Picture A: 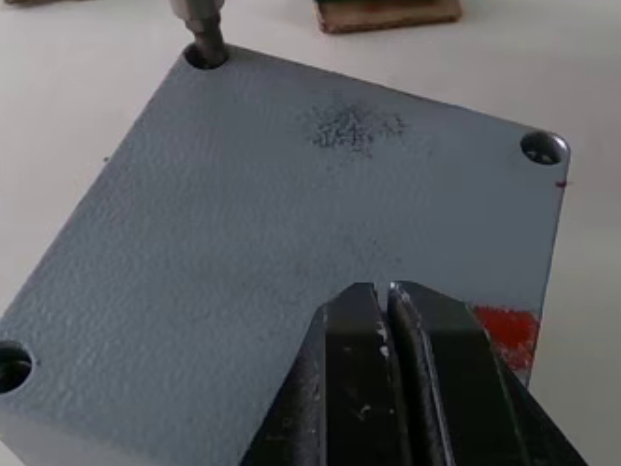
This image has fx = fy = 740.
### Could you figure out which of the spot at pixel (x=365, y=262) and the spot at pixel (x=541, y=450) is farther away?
Probably the spot at pixel (x=365, y=262).

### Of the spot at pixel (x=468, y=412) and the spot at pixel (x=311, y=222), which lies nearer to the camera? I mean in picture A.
I'd say the spot at pixel (x=468, y=412).

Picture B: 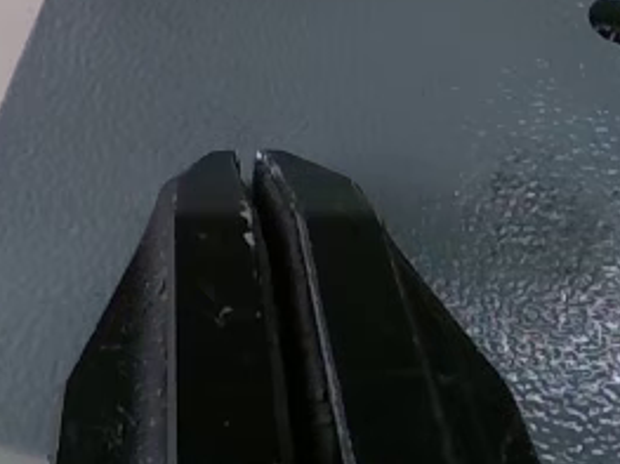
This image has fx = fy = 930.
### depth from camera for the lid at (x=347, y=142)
Somewhere near 4 inches.

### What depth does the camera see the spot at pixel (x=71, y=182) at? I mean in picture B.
Close to 4 inches.

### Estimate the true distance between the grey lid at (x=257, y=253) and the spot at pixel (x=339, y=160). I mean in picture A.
Best guess: 1 inch.

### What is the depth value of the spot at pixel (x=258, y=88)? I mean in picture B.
The camera is 4 inches from the spot at pixel (x=258, y=88).

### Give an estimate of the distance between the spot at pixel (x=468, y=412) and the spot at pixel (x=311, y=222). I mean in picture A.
Looks like 2 inches.

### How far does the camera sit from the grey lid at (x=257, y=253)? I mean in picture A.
Maybe 4 inches.

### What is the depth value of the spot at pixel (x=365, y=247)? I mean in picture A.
Maybe 5 inches.

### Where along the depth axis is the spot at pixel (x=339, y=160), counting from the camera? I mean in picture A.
Estimated at 5 inches.

